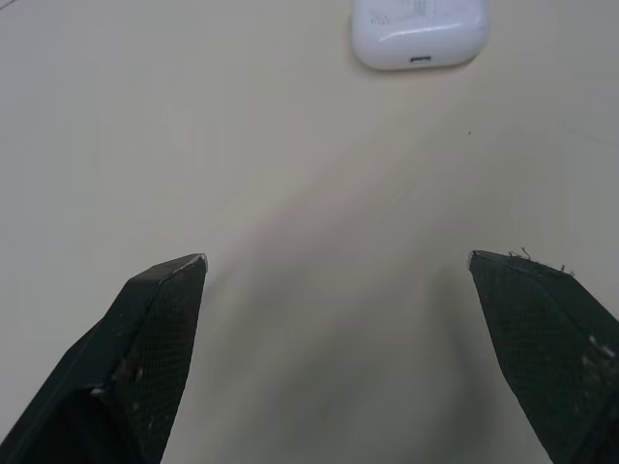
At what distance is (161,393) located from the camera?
68mm

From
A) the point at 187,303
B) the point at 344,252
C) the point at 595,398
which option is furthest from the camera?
the point at 344,252

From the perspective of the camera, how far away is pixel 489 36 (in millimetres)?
144

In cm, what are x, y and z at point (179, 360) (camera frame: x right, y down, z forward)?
(-2.7, 2.6, 7.8)

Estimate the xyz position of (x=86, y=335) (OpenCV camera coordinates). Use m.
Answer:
(-0.037, 0.017, 0.062)

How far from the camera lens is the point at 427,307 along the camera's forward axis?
0.363ft

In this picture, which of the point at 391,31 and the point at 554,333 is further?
the point at 391,31

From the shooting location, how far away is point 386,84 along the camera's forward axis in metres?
0.15

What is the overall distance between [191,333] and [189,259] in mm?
18

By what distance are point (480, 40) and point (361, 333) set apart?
11.1cm

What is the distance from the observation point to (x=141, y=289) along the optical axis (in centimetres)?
7.2

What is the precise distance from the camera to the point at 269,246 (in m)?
0.13

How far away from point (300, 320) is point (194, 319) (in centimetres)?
3.6

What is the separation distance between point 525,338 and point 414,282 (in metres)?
0.04

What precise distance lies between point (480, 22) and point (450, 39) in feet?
0.04

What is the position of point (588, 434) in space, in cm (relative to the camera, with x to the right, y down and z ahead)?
(4.4, 3.2, 6.0)

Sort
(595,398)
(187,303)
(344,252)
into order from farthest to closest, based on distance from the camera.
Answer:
1. (344,252)
2. (187,303)
3. (595,398)

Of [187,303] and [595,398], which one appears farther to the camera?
[187,303]

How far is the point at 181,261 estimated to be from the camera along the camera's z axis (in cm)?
9.2

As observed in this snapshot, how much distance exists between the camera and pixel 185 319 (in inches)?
3.27

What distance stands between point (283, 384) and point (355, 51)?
0.398 feet

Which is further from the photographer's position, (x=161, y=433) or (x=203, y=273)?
(x=203, y=273)

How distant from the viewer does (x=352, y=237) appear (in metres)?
0.13
